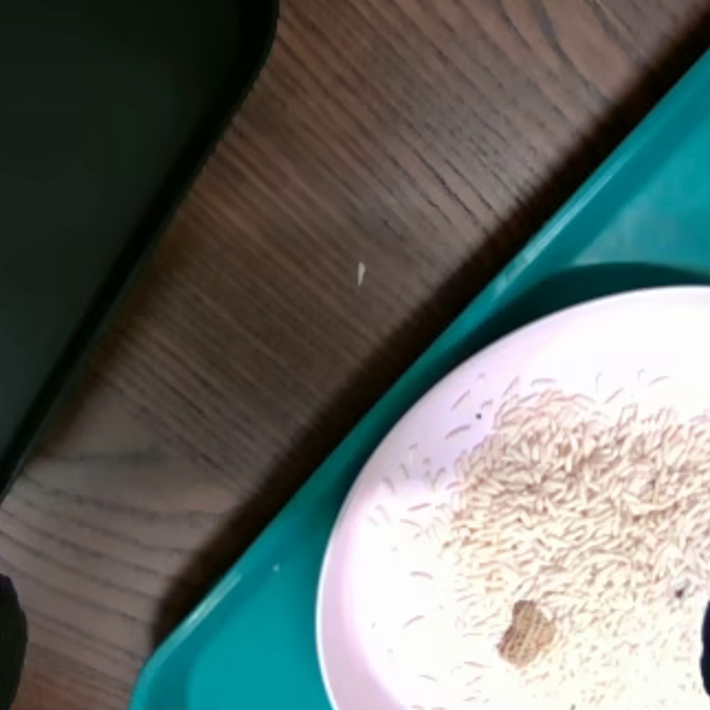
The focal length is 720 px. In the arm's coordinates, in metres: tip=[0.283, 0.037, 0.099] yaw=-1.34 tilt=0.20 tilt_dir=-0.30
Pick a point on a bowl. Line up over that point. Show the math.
Bowl: at (708, 337)
Going straight down, the gripper lands at: (328, 375)
Gap right in the picture ≈ 0.100 m
Gap up in the picture ≈ 0.014 m
Picture right, in the arm's axes = (cos(yaw), sin(yaw)) = (cos(-1.34), sin(-1.34)) = (0.229, -0.973)
Picture up, in the arm's axes = (-sin(yaw), cos(yaw)) = (0.973, 0.229)
Move = gap right * picture right + gap up * picture up = 0.100 * (0.229, -0.973) + 0.014 * (0.973, 0.229) = (0.037, -0.094) m
New position = tip + move = (0.283, 0.037) + (0.037, -0.094) = (0.320, -0.057) m
Length of the move = sqrt(0.037^2 + (-0.094)^2) = 0.101 m
Already lined up (within 0.02 m)? 0.101 >= 0.02, so no
